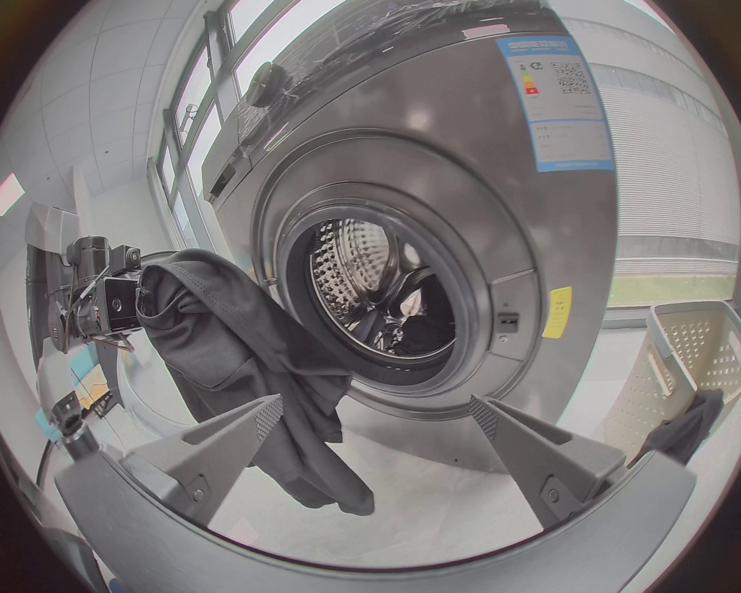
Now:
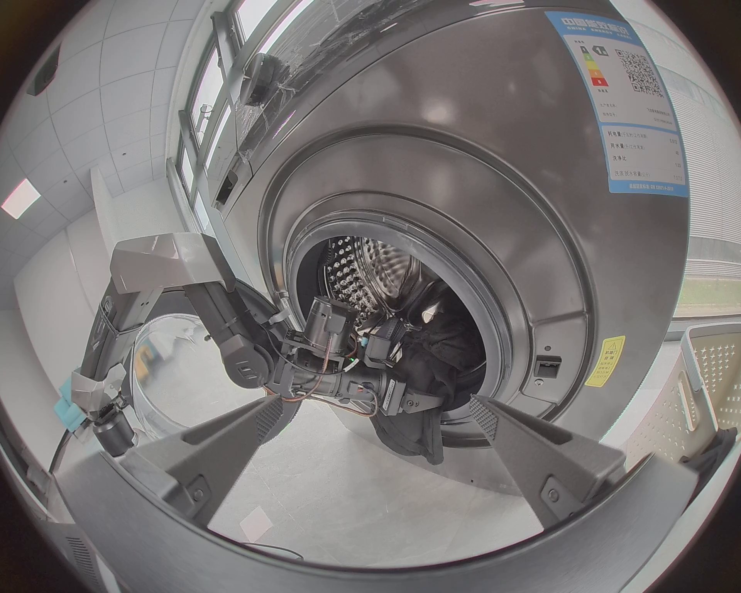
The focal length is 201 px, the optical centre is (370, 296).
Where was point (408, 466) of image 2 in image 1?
[394, 453]
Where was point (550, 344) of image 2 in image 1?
[507, 301]
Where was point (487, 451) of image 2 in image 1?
[469, 426]
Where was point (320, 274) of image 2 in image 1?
[306, 265]
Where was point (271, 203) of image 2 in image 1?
[266, 194]
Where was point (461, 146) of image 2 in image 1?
[429, 147]
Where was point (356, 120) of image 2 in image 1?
[349, 125]
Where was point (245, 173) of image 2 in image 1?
[244, 166]
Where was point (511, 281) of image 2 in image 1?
[471, 250]
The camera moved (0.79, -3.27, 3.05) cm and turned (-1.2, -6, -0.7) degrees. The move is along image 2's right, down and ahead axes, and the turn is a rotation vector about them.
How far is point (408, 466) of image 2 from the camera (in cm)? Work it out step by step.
Match in image 1: (394, 453)
Lens distortion: too large to triangulate
Depth ≈ 45.0 cm
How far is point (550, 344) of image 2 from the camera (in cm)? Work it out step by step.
Match in image 1: (507, 301)
Lens distortion: too large to triangulate
Depth ≈ 12.3 cm
